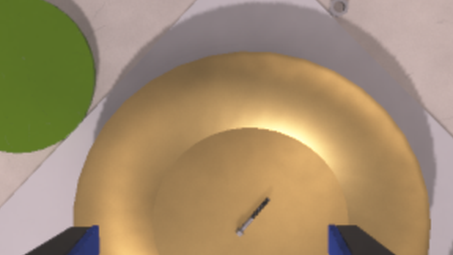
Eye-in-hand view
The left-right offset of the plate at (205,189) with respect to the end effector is 1 cm to the left.
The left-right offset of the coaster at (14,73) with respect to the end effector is 12 cm to the left.
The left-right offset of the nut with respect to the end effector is 7 cm to the right.
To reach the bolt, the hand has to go right.
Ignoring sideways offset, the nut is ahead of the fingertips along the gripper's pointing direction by 10 cm.
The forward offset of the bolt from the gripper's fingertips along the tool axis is 10 cm.
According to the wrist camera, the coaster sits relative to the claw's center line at 5 cm up.
